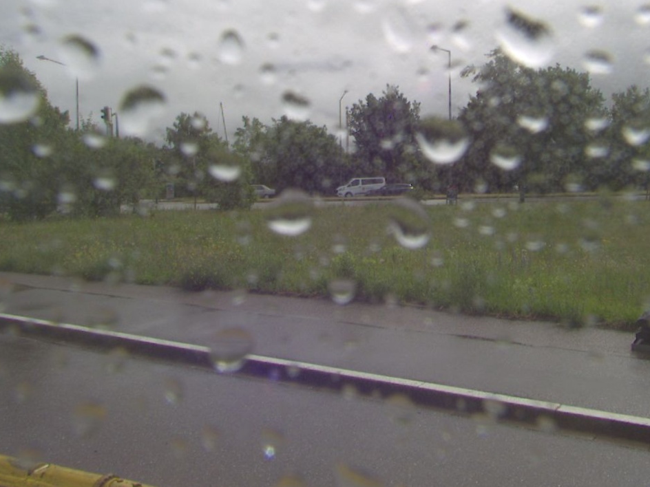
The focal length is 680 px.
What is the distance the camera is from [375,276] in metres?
8.54

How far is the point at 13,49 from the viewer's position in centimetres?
2415

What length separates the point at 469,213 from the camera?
2892cm

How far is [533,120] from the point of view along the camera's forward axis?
41552mm

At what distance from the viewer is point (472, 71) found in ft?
146

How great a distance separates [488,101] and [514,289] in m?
39.4

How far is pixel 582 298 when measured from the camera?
6969mm

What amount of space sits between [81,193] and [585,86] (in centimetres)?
6182

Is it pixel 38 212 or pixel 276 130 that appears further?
pixel 276 130

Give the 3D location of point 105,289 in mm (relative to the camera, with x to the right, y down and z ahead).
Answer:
(-3022, 606, 9488)

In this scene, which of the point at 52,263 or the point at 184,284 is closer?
the point at 184,284

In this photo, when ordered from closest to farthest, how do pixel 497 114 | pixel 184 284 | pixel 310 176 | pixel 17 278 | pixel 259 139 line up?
pixel 184 284 < pixel 17 278 < pixel 497 114 < pixel 259 139 < pixel 310 176

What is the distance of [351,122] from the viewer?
6835 cm

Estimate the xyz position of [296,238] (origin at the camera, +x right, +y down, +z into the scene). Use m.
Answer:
(-0.68, -0.12, 16.25)

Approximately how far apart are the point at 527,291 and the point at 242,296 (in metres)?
3.51

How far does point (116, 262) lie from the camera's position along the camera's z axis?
1054cm

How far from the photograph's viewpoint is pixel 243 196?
30.9 metres

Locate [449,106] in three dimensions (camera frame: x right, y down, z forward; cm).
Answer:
(794, -831, 4204)

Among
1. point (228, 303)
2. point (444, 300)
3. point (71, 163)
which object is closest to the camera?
point (444, 300)

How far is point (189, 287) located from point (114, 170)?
1765cm

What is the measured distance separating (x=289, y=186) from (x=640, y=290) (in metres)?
65.1

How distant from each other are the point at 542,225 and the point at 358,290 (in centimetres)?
1545
